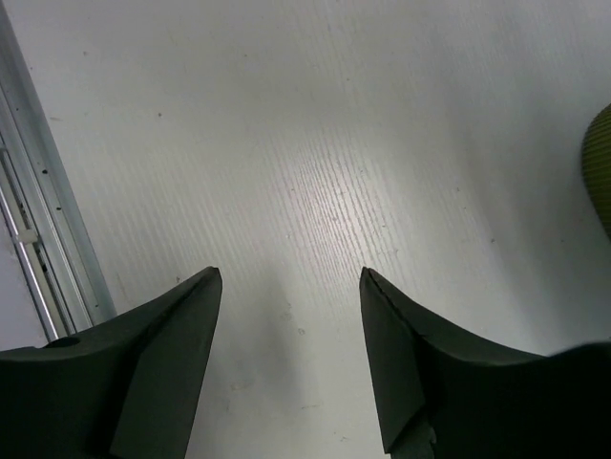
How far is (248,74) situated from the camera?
25.0cm

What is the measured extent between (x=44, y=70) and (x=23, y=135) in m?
0.044

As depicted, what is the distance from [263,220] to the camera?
0.248m

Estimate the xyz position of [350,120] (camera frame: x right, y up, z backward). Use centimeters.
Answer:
(3.1, 7.8, -25.7)

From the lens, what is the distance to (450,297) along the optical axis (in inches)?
10.30

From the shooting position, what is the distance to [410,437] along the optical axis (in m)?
0.081

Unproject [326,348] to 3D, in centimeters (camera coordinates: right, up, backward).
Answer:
(1.4, -7.6, -25.0)

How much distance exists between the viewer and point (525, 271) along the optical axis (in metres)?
0.269

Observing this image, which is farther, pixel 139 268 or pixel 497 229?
pixel 497 229

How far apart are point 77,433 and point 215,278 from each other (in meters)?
0.083

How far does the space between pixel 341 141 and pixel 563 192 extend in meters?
0.171

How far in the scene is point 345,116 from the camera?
0.257 metres

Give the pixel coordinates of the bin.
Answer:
[601, 163]

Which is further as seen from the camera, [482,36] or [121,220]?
[482,36]

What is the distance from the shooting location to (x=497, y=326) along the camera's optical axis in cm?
26.5

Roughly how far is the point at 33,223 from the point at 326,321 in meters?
0.197

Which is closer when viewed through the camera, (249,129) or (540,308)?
(249,129)

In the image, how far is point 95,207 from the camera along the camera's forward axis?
0.236 m
